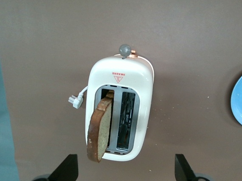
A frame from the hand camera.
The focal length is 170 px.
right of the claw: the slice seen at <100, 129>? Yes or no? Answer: No
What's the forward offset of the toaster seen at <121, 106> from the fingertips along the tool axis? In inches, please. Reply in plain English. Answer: The along-axis distance from the fingertips to the toaster seen at <121, 106> works out to 6.7 in.
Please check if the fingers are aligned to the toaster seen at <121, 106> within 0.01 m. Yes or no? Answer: No
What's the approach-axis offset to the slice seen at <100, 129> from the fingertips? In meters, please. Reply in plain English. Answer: Depth-wise, along the approach, the slice seen at <100, 129> lies in front of the fingers by 0.114 m.
